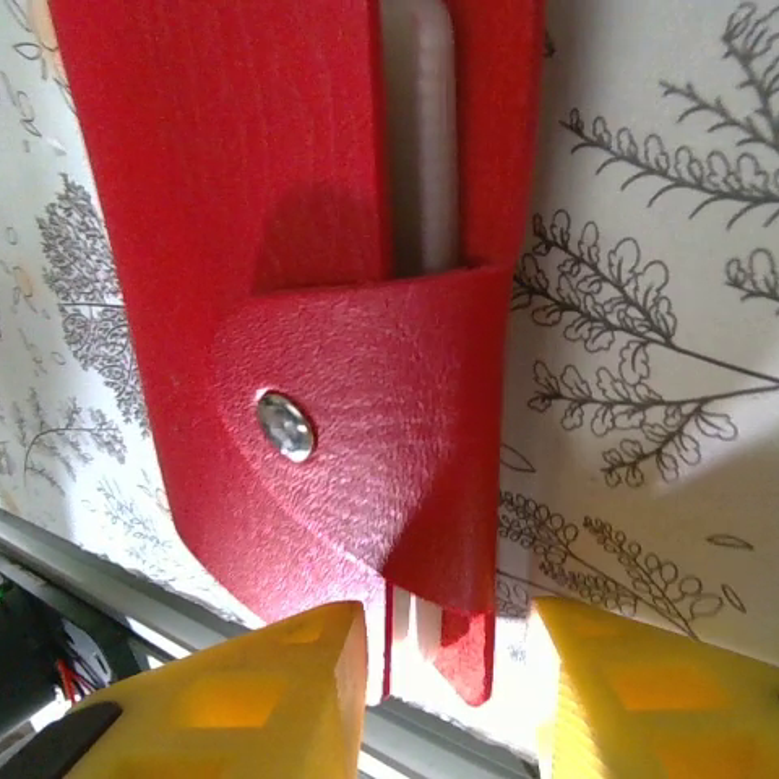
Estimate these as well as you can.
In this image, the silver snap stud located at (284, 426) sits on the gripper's left.
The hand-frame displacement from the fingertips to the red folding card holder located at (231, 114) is 25 millimetres left, 70 millimetres up and 8 millimetres forward.
